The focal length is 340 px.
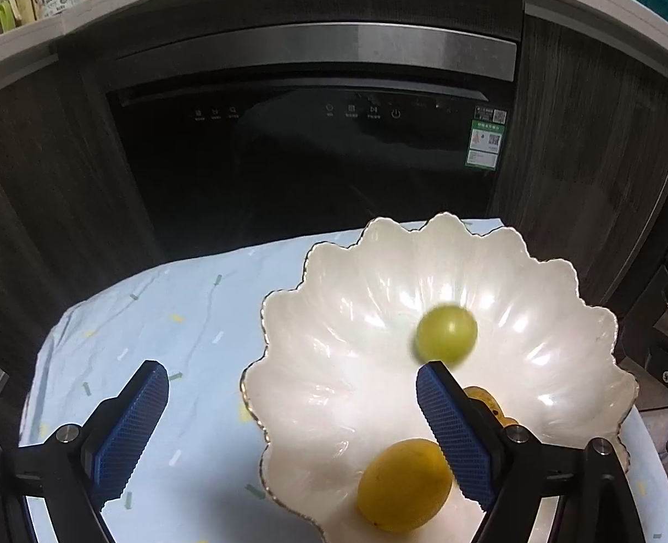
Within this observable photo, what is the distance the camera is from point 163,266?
346 mm

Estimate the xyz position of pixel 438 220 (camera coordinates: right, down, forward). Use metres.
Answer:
(0.094, -0.045, 0.289)

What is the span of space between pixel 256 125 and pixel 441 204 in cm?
28.0

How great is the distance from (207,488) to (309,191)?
40.6cm

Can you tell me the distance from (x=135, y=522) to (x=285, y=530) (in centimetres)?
10.9

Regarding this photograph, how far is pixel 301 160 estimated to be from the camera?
17.73 inches

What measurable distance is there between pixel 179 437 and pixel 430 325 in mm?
210

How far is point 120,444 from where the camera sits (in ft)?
0.211

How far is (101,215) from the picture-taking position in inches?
19.40

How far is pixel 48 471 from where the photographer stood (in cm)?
4.4

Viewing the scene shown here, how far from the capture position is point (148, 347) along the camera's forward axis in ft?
0.883

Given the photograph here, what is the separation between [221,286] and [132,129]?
34.3 cm

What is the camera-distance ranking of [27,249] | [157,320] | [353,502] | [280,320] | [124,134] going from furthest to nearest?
[124,134]
[27,249]
[157,320]
[280,320]
[353,502]

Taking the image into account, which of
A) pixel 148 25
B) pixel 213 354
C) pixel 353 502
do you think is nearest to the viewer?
pixel 353 502

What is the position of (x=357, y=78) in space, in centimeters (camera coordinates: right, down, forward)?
(3.4, -22.8, 35.7)

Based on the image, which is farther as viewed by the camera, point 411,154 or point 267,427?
point 411,154

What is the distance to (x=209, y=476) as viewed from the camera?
0.197m

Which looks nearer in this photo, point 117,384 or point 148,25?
point 117,384

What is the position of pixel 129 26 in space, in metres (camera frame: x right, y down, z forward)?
(-0.270, -0.346, 0.313)

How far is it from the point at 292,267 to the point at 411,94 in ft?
0.814

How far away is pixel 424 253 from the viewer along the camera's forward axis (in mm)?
291

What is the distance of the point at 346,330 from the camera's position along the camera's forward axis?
0.868ft

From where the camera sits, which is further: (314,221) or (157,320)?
(314,221)
